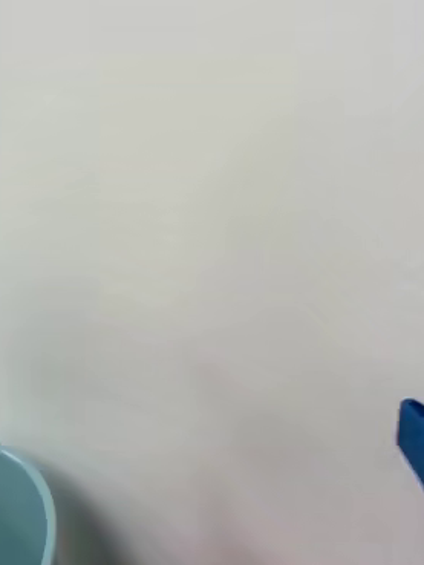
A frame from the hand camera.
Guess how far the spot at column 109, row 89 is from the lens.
20.4 centimeters
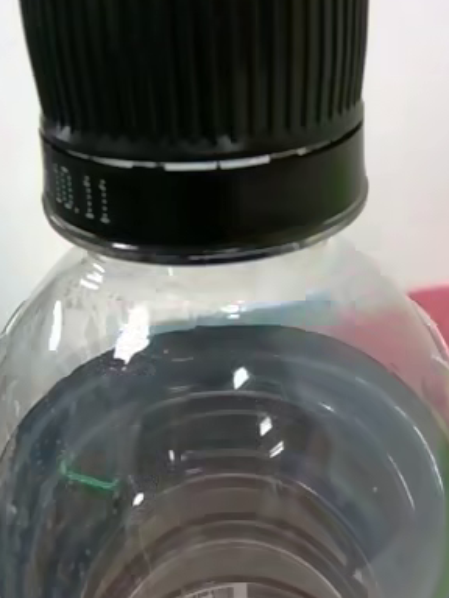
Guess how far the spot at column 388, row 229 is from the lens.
44.9 centimeters
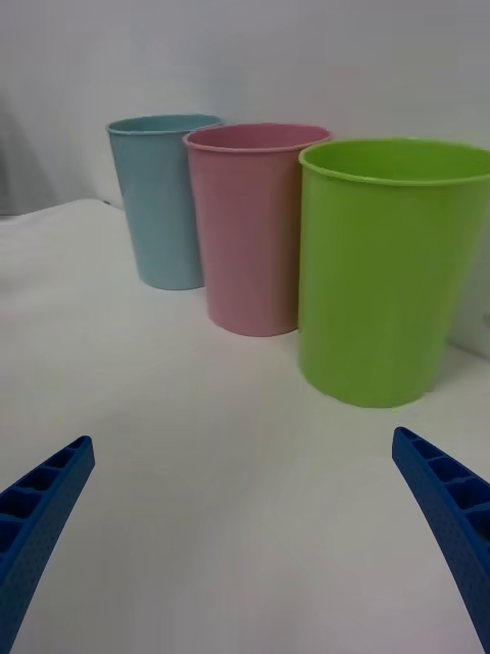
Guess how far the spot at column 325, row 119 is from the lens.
47.8 centimeters
